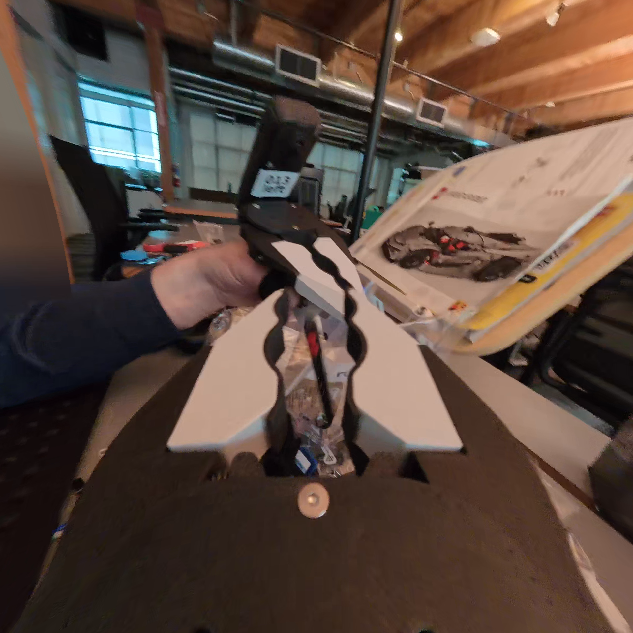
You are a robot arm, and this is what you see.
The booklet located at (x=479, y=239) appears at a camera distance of 0.33m.
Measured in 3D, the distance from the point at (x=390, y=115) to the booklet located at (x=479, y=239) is 5.79m.
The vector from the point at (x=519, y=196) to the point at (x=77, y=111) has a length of 6.58m.
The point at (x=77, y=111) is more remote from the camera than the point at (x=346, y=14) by 0.74m.
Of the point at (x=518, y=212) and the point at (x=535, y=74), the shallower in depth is the point at (x=518, y=212).
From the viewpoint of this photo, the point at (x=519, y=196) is 0.33m away.
